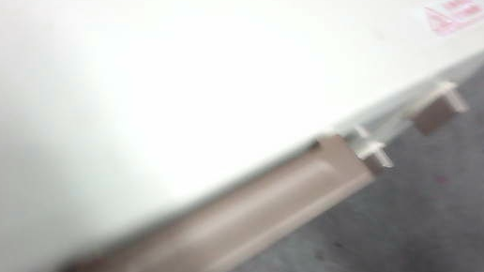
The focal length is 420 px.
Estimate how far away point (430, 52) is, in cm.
21.3
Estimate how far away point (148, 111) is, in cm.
15.8
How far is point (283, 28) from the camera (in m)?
0.193
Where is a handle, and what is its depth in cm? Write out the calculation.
Location: (223, 230)
Edges: (203, 203), (235, 266)
Size in pixels = √((235 − 203)² + (266 − 203)²) = 71 px
Real size ≈ 2.7 cm
Depth = focal length × real size / size in pixels = 420 × 2.7 / 71 = 16.0 cm
